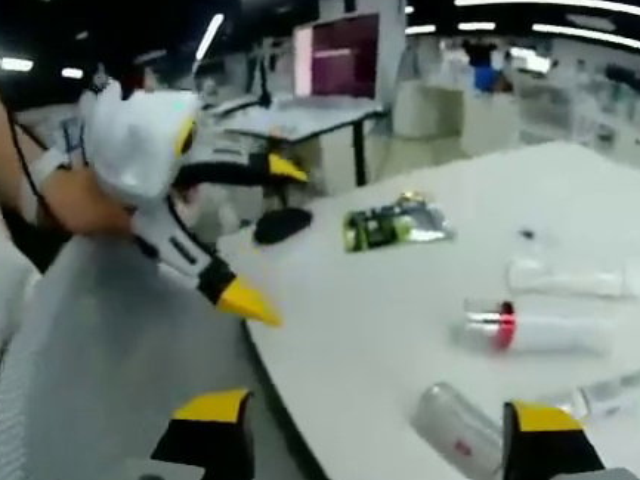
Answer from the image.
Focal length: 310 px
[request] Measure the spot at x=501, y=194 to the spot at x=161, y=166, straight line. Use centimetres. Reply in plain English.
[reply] The actual distance between the spot at x=501, y=194 and the spot at x=161, y=166 is close to 55.9 cm.
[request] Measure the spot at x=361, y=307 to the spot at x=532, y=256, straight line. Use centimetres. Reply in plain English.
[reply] The actual distance between the spot at x=361, y=307 and the spot at x=532, y=256 is close to 24.4 cm.
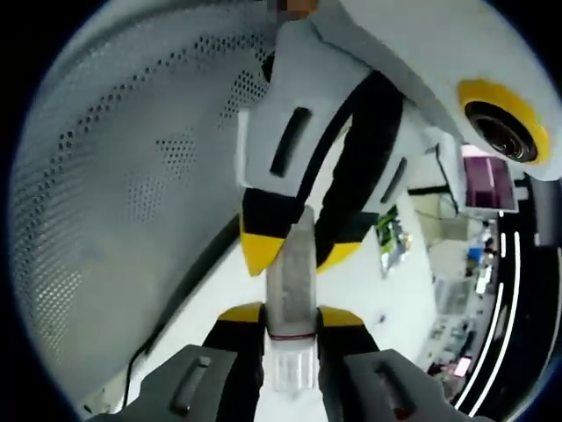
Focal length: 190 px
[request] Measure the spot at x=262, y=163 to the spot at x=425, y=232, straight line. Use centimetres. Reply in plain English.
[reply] The actual distance between the spot at x=262, y=163 and the spot at x=425, y=232 is close to 290.8 cm.
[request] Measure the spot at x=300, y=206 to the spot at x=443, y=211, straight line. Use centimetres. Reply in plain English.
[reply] The actual distance between the spot at x=300, y=206 and the spot at x=443, y=211 is close to 370.1 cm.
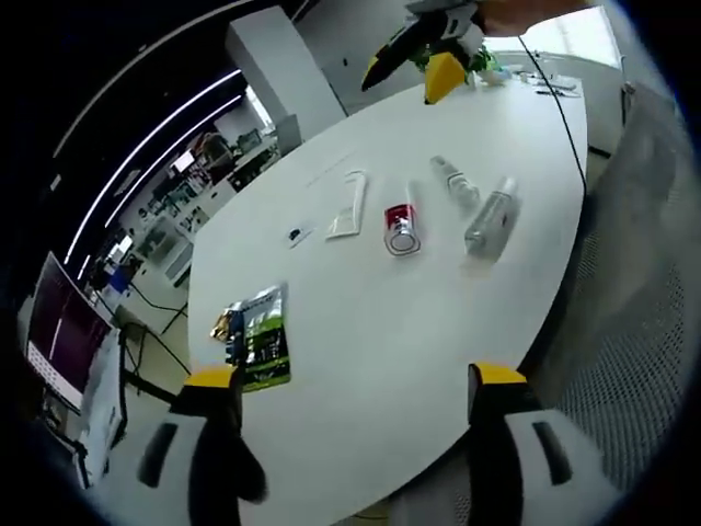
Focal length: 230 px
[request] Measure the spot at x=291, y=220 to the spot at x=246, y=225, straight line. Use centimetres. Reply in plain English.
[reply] The actual distance between the spot at x=291, y=220 and the spot at x=246, y=225 is close to 20.8 cm.
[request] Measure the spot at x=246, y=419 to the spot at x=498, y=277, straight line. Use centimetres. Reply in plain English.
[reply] The actual distance between the spot at x=246, y=419 and the spot at x=498, y=277 is close to 31.7 cm.
